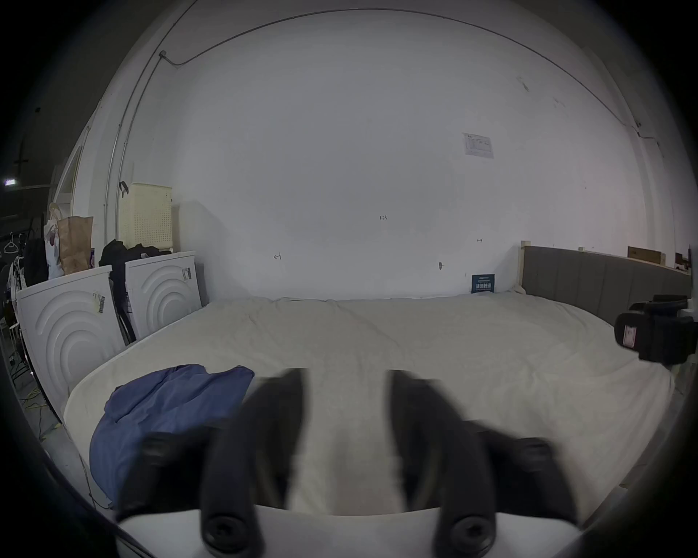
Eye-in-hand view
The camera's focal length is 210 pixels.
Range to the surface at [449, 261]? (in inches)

44.9 inches.

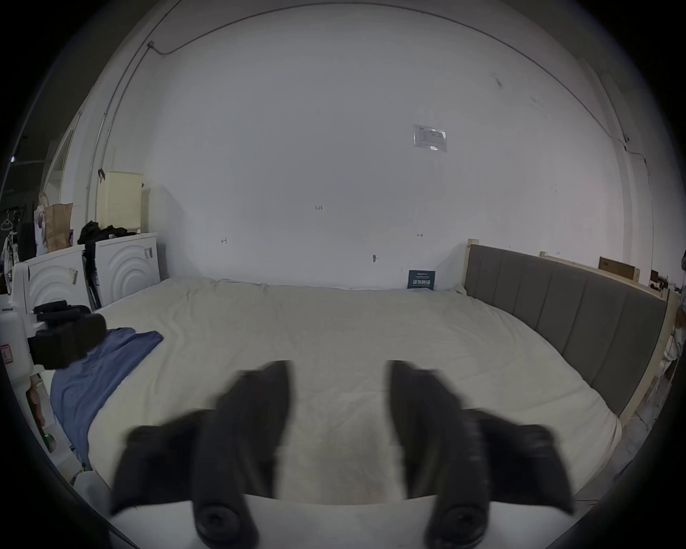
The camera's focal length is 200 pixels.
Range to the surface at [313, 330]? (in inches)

25.7 inches.

